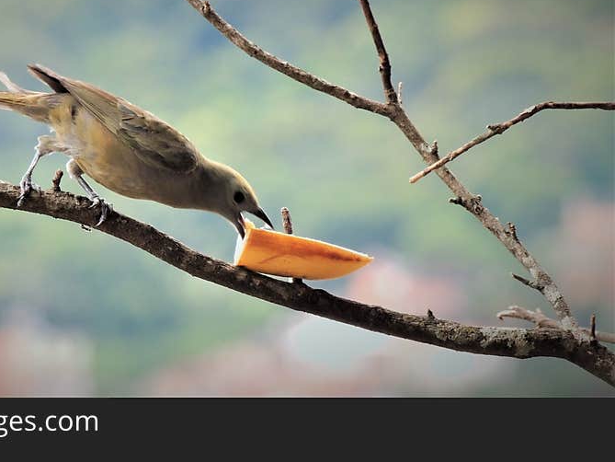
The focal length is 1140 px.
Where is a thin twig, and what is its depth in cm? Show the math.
Pixel: (289, 231)
Endpoints: (284, 207), (298, 282)
Size in the image = √((298 − 284)² + (282 − 207)²) = 76 px
True size ≈ 3.6 cm
Depth = focal length × true size / size in the image = 1140 × 3.6 / 76 = 54.0 cm
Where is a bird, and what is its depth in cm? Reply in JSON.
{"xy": [118, 146], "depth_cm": 53.7}
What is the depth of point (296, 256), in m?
0.504
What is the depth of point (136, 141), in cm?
54.5
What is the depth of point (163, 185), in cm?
54.3
